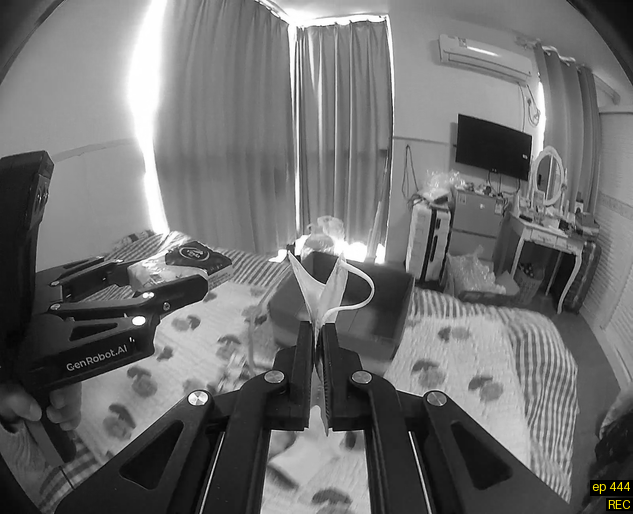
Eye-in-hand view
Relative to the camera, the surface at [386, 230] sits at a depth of 221.4 cm.
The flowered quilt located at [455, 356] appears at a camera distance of 38.0 cm.
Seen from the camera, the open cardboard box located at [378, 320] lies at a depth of 49.2 cm.
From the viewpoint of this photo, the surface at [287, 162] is 210.2 cm away.
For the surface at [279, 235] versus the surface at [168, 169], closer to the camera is the surface at [168, 169].
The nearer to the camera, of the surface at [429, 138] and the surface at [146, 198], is the surface at [146, 198].
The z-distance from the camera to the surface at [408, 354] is 42.3 cm.
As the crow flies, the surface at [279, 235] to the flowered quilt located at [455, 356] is 197.2 cm.
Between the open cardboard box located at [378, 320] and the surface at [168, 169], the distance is 121.2 cm.
